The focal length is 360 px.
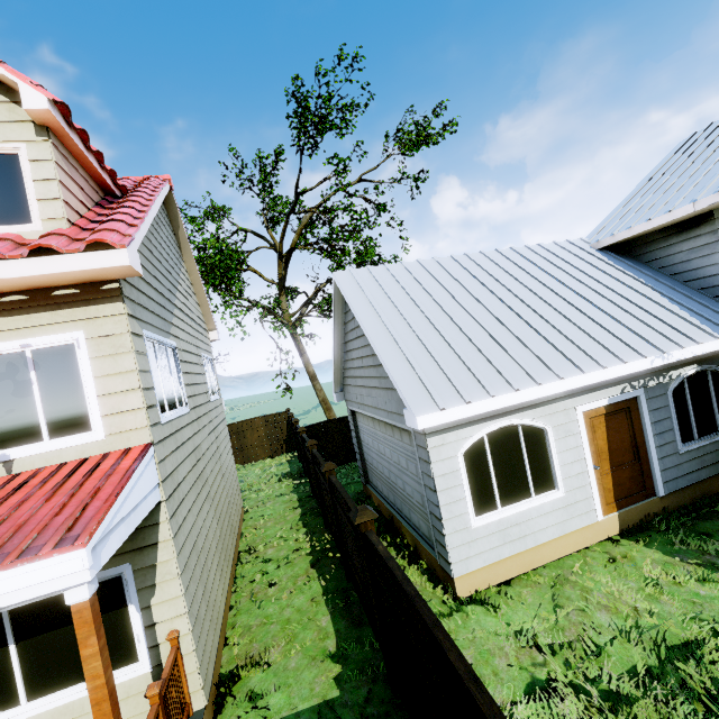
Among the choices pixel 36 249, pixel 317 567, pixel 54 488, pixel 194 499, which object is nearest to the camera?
pixel 54 488

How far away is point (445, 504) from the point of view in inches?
242

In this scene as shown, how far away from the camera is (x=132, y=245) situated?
454cm

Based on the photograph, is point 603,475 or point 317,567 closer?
point 603,475

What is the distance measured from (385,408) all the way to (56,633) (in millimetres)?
5937

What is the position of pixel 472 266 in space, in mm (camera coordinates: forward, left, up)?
(9359, -2939, 2413)

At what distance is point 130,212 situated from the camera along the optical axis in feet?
17.3

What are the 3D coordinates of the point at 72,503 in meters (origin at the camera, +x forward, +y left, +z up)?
(3.40, 2.72, -1.37)

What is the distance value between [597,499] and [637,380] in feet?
8.39

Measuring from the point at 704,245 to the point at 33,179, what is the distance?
12.8m

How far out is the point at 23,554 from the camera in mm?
2746

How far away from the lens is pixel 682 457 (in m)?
7.55

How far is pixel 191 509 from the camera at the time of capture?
590 cm

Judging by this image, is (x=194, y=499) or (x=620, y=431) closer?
(x=194, y=499)

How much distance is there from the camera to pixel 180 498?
538 centimetres

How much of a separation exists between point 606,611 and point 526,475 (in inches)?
84.8

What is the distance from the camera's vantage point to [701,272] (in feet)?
28.2

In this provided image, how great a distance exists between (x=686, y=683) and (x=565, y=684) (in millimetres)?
1350

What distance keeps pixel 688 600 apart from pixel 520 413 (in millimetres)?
3422

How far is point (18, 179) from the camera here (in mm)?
4504

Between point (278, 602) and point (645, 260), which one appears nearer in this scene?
point (278, 602)

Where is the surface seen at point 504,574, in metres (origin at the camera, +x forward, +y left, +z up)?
(6.38, -2.58, -3.82)

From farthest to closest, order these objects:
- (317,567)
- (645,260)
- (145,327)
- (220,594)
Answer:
1. (645,260)
2. (317,567)
3. (220,594)
4. (145,327)
